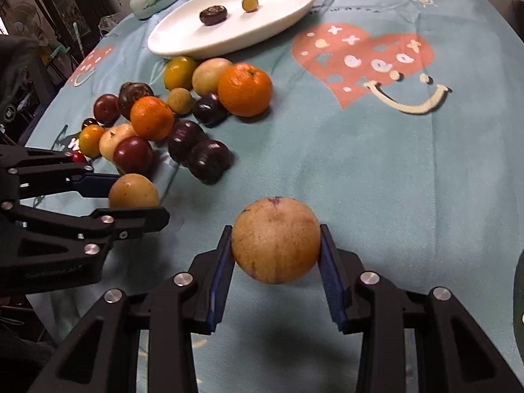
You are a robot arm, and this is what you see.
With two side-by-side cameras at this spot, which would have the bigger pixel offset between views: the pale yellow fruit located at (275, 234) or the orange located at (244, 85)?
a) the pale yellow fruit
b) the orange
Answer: a)
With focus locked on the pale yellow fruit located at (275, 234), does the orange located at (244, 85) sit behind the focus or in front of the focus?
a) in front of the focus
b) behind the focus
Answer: b)
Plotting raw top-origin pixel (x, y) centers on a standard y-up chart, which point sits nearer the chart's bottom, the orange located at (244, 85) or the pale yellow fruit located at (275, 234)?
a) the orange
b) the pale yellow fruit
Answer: a)
